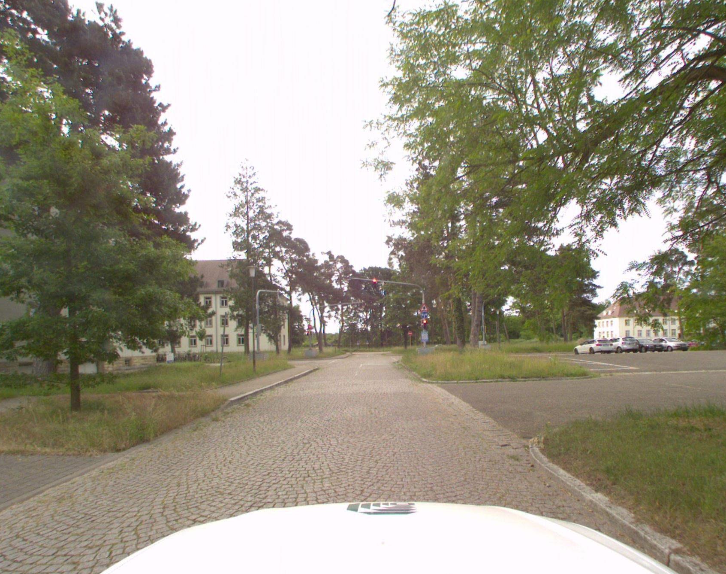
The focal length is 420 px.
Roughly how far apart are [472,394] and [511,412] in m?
3.14

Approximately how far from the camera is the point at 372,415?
8696mm

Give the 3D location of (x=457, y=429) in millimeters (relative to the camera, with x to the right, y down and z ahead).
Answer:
(1703, 2521, 7158)

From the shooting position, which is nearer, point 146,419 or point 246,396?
point 146,419

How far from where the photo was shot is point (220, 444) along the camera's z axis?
261 inches

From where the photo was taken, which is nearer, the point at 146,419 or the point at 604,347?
the point at 146,419

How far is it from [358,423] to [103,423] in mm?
4596

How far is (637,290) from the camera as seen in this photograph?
7.10 metres

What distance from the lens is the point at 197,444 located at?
6.73m

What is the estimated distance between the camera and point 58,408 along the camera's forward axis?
9628 mm

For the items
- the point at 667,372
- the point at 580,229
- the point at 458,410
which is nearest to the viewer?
the point at 580,229

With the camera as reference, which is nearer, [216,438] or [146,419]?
[216,438]

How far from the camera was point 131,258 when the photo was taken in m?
10.2

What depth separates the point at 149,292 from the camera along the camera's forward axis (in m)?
8.87

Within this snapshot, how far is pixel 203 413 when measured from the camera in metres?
9.77

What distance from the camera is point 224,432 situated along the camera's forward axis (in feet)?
24.6

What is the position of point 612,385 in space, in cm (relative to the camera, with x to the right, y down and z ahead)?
(776, 303, 1242)

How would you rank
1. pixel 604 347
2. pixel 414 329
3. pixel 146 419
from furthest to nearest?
pixel 414 329
pixel 604 347
pixel 146 419

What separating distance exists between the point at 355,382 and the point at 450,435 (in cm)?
974

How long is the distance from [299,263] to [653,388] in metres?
46.9

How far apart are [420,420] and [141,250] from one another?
760cm

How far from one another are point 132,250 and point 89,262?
111 cm

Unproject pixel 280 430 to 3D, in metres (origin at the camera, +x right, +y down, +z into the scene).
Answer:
(-1.50, 2.58, 7.34)
